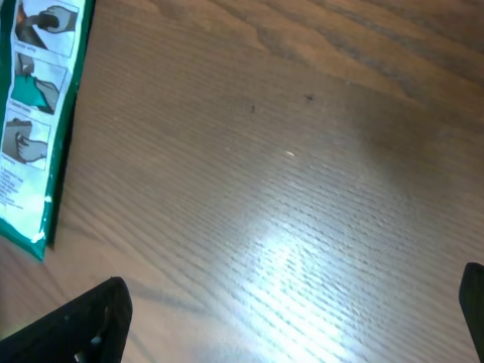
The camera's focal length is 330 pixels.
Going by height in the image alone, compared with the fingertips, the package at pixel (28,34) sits higher.
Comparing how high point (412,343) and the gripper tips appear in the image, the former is lower.
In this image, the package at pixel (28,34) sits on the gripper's left.
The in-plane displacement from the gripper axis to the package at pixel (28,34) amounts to 20 centimetres to the left and 7 centimetres up.
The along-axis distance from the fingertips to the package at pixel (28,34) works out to 20 centimetres.
